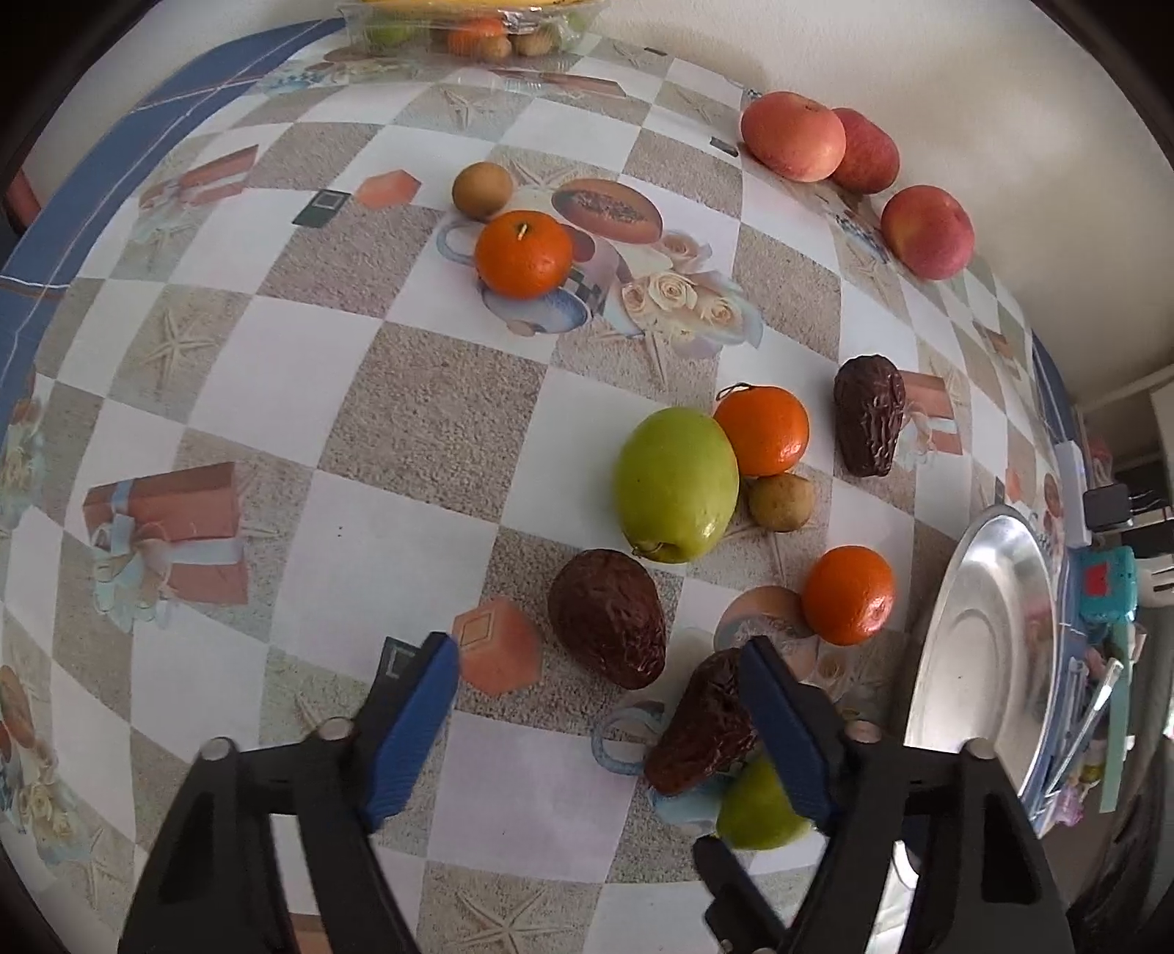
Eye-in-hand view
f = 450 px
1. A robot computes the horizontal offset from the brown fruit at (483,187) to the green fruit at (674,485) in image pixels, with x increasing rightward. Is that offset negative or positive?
positive
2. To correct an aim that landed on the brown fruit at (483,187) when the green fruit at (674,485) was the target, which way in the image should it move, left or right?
right
